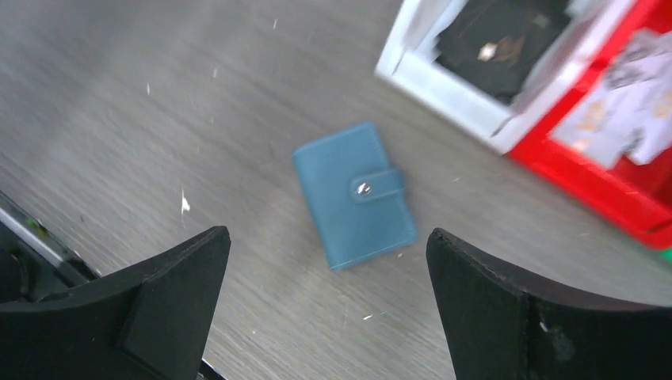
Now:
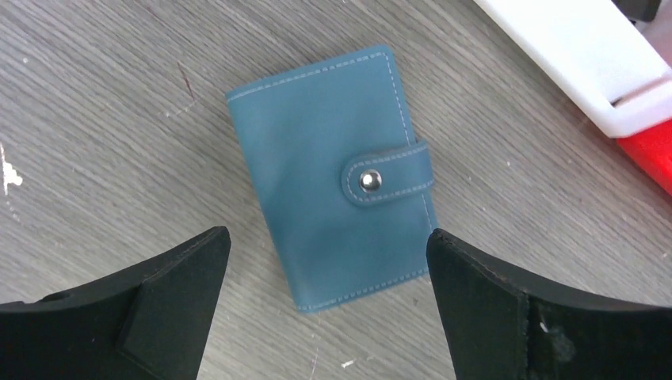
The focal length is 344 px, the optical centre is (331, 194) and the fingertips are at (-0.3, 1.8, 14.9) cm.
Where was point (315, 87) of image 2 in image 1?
[334, 145]
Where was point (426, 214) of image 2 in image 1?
[402, 208]
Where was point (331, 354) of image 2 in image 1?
[356, 309]
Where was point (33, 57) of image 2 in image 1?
[202, 147]
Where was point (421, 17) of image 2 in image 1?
[391, 107]
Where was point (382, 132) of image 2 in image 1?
[369, 163]
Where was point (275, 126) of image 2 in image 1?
[314, 165]
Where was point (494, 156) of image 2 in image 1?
[446, 175]
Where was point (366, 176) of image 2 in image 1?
[362, 187]
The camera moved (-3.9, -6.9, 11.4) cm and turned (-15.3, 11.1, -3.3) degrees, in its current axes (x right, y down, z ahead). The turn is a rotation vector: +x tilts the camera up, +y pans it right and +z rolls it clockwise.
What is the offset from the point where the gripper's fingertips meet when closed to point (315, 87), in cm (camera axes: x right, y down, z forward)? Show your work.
Same point in image 1: (334, 145)
Lens distortion: small
Without the rotation = (334, 145) rotated by (15.3, -11.1, 3.3) degrees = (270, 41)
Disparity in y = 41 - 87 = -46 px
Pixels from centre = 41 - 194 = -153 px
Depth = (focal length · move down - pixels from centre · move ahead) / disparity = (344 · (-6.9) - (-153) · 11.4) / (-46) = (-2373.6 - (-1744.2)) / (-46) = -629.4 / (-46) = 13.7 cm
Right of the camera = (x - centre x) · depth / focal length = (315 - 331) · 13.7 / 344 = -0.6 cm
Down from the camera = (y - centre y) · depth / focal length = (87 - 194) · 13.7 / 344 = -4.3 cm
Offset = (right, down, depth) - fingertips = (-0.6, -4.3, 13.7) - (-0.3, 1.8, 14.9) = (-0.3, -6.1, -1.2) cm
Between the fingers? no
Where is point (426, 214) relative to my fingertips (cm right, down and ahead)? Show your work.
Same point in image 1: (402, 208)
Lens distortion: small
Without the rotation = (402, 208) rotated by (15.3, -11.1, 3.3) degrees = (337, 117)
Disparity in y = 117 - 214 = -97 px
Pixels from centre = 117 - 194 = -77 px
Depth = (focal length · move down - pixels from centre · move ahead) / disparity = (344 · (-6.9) - (-77) · 11.4) / (-97) = (-2373.6 - (-877.8)) / (-97) = -1495.8 / (-97) = 15.4 cm
Right of the camera = (x - centre x) · depth / focal length = (426 - 331) · 15.4 / 344 = 4.3 cm
Down from the camera = (y - centre y) · depth / focal length = (214 - 194) · 15.4 / 344 = 0.9 cm
Offset = (right, down, depth) - fingertips = (4.3, 0.9, 15.4) - (-0.3, 1.8, 14.9) = (4.6, -0.9, 0.5) cm
Between the fingers? maybe
